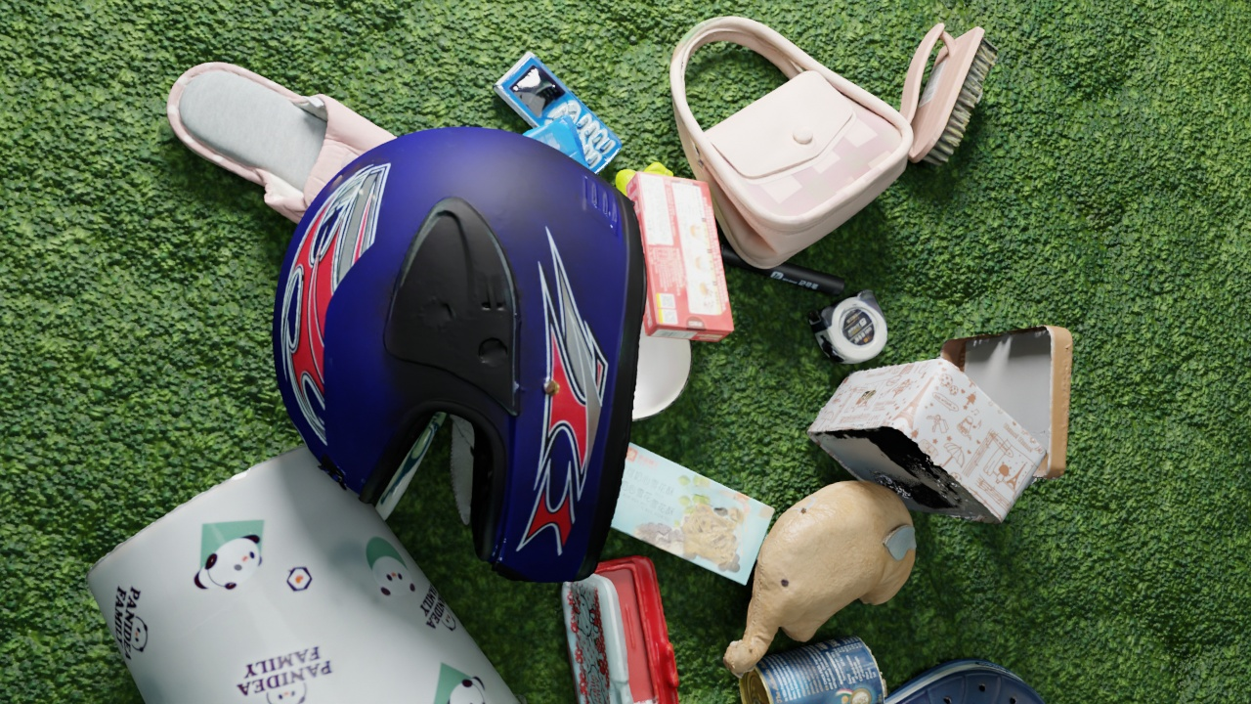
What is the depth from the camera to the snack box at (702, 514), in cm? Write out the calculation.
Edge pixels: (621, 485), (760, 546)
Real span parallel to the image plane ≈ 13.7 cm
Apparent span = √((760 − 621)² + (546 − 485)²) = 152 px
Focal length ≈ 900 px
Distance from the camera = focal length × real span ÷ apparent span = 900 × 13.7 ÷ 152 = 81.1 cm
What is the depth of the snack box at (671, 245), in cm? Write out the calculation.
Edge pixels: (666, 176), (690, 339)
Real span parallel to the image plane ≈ 14.6 cm
Apparent span = √((690 − 666)² + (339 − 176)²) = 165 px
Distance from the camera = focal length × real span ÷ apparent span = 900 × 14.6 ÷ 165 = 79.6 cm
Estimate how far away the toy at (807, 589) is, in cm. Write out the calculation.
Edge pixels: (725, 651), (915, 551)
Real span parallel to the image plane ≈ 19.1 cm
Apparent span = √((915 − 725)² + (651 − 551)²) = 215 px
Distance from the camera = focal length × real span ÷ apparent span = 900 × 19.1 ÷ 215 = 80.0 cm
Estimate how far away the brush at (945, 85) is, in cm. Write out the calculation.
Edge pixels: (979, 26), (929, 163)
Real span parallel to the image plane ≈ 14.7 cm
Apparent span = √((979 − 929)² + (163 − 26)²) = 146 px
Distance from the camera = focal length × real span ÷ apparent span = 900 × 14.7 ÷ 146 = 90.6 cm
